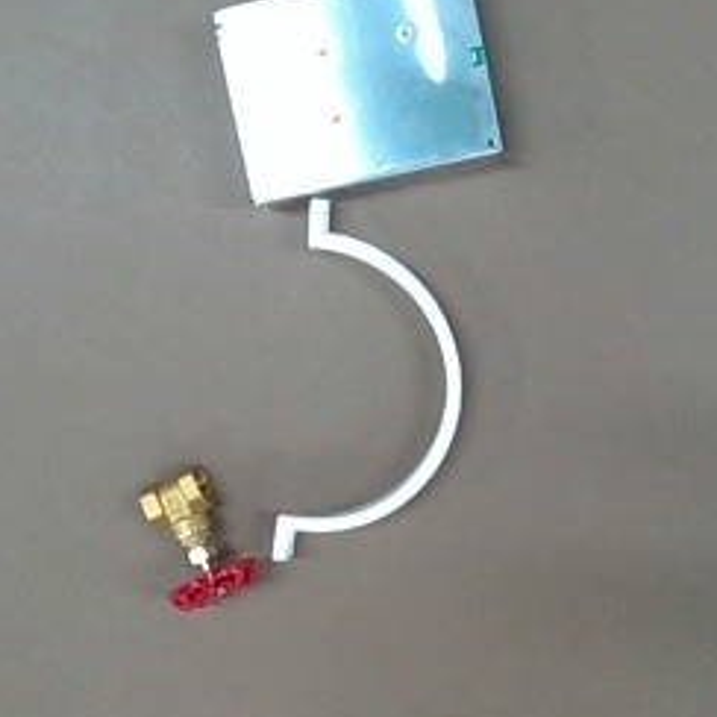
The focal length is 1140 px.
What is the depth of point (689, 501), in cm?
63.5
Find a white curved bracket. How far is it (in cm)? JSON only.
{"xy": [324, 239], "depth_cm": 60.5}
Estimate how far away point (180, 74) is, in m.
0.615
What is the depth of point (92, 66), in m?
0.617
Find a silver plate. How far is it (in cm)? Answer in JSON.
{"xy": [357, 77], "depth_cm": 57.3}
